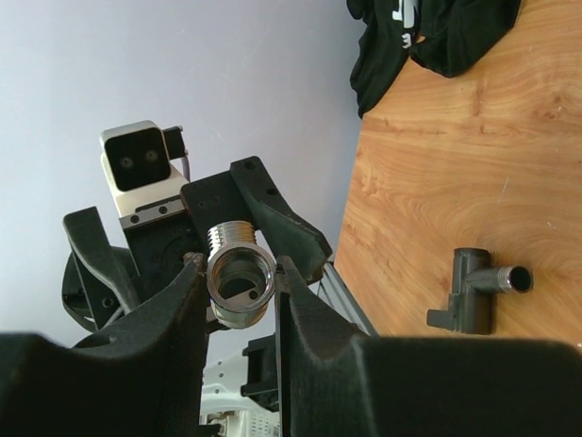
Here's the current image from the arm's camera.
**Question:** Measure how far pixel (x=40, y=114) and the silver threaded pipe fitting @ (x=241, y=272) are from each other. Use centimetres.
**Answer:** Roughly 67.2cm.

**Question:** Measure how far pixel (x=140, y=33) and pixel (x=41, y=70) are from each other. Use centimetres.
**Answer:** Roughly 17.4cm.

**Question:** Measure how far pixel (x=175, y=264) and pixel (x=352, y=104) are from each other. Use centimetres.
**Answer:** Roughly 54.0cm.

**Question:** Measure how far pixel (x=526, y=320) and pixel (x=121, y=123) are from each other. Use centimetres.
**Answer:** Roughly 63.7cm.

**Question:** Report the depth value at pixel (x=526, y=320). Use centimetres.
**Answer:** 28.5cm.

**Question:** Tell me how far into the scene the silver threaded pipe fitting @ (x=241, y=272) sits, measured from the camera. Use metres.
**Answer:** Close to 0.150m.

